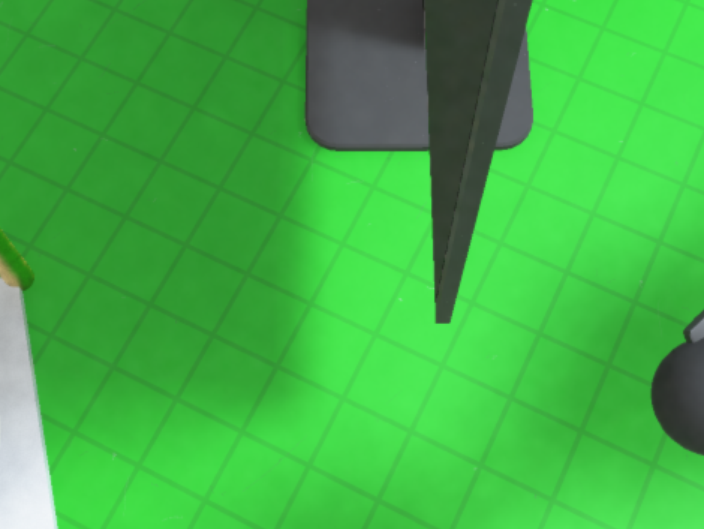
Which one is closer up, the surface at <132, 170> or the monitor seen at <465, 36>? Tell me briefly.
Should be the monitor seen at <465, 36>.
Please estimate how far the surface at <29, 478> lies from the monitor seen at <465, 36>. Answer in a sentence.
They're about 44.0 cm apart.
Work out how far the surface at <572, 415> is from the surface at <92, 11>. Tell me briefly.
Roughly 48.0 cm.
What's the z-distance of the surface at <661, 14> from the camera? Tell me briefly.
Approximately 84.5 cm.
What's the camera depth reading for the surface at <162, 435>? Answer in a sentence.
It's 72.4 cm away.
